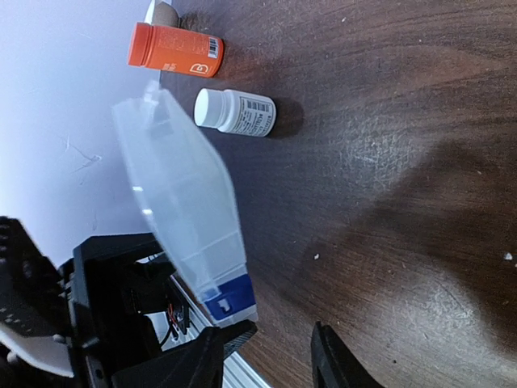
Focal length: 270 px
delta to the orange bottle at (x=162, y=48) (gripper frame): 0.110 m to the left, 0.127 m up, 0.232 m forward
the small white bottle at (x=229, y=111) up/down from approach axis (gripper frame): 0.064 m up
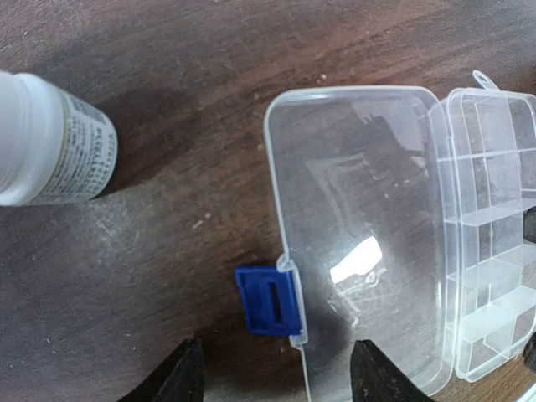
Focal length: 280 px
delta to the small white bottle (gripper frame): 0.052 m to the left, 0.080 m up, 0.010 m back
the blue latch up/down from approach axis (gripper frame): 0.025 m up
